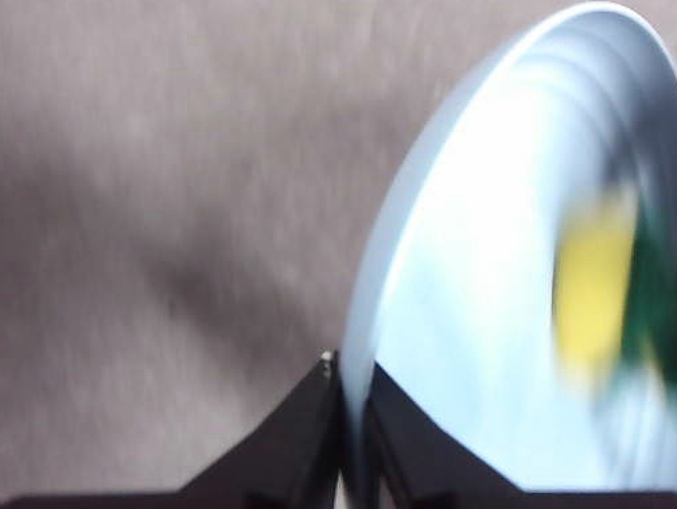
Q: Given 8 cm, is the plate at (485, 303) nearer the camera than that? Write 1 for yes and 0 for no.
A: 0
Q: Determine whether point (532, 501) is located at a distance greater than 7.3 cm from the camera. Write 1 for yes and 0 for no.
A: 0
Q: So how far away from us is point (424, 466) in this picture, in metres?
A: It's 0.084 m away.
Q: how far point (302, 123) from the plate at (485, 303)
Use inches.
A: About 9.1 in.
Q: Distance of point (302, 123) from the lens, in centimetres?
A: I'd say 36.8 cm.
